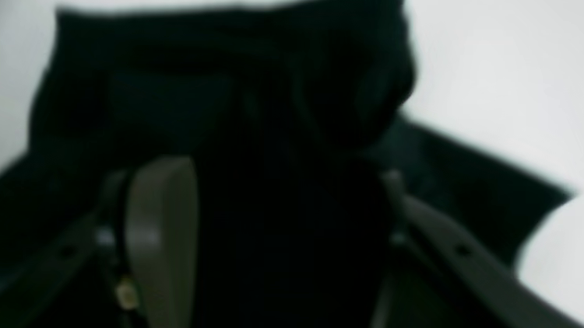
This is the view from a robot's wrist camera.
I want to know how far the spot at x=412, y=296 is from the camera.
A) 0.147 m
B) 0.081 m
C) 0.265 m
B) 0.081 m
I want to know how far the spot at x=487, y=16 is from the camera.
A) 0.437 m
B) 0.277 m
B) 0.277 m
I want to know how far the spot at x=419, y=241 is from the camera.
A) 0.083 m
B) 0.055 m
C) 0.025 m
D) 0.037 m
A) 0.083 m
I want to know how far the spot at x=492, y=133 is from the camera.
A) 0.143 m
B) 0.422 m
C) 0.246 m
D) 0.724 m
C) 0.246 m
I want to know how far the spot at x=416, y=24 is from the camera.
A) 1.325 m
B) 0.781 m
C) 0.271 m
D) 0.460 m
C) 0.271 m
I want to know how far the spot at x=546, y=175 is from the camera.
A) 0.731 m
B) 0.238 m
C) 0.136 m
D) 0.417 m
B) 0.238 m
